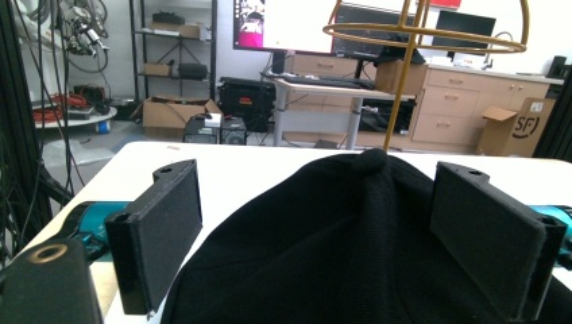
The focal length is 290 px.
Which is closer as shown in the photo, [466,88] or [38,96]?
[38,96]

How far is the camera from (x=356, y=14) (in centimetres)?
182.7

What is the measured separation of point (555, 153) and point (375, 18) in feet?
3.95

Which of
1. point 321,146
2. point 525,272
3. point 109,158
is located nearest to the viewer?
point 525,272

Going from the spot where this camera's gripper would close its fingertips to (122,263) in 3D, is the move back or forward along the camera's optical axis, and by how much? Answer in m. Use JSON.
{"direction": "back", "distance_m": 0.047}

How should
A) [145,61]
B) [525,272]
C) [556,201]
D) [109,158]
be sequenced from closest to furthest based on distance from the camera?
1. [525,272]
2. [556,201]
3. [109,158]
4. [145,61]

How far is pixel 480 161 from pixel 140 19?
315.2 cm

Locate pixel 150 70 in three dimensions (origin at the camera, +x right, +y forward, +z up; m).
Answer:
(-1.287, 2.763, 0.862)

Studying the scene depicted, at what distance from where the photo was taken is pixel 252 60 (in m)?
3.03

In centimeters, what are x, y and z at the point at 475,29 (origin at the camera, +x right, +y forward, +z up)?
(193.0, 296.2, 135.5)

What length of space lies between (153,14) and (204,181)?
295.8cm

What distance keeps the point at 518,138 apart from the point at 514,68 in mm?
1138

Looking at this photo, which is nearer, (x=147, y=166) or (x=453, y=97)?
(x=147, y=166)

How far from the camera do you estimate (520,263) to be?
0.07 m

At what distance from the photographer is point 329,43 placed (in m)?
1.76

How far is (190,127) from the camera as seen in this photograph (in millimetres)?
1596

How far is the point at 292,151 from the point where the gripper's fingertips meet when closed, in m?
0.39

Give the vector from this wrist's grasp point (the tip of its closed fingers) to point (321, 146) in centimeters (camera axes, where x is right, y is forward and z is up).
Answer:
(30.4, 248.2, 14.4)

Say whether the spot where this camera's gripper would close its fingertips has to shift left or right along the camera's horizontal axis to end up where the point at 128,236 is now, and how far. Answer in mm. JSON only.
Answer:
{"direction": "left", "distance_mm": 44}

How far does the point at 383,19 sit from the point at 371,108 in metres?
1.12

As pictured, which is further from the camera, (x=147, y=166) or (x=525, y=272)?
(x=147, y=166)

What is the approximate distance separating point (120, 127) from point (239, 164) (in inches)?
103.77

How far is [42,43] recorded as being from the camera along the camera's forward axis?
6.549 ft

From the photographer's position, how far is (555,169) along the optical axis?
573mm

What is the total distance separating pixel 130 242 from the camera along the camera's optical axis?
0.07 meters

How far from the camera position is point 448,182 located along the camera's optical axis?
0.09 meters

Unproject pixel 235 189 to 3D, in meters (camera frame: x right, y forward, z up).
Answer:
(-0.062, 0.357, -0.034)
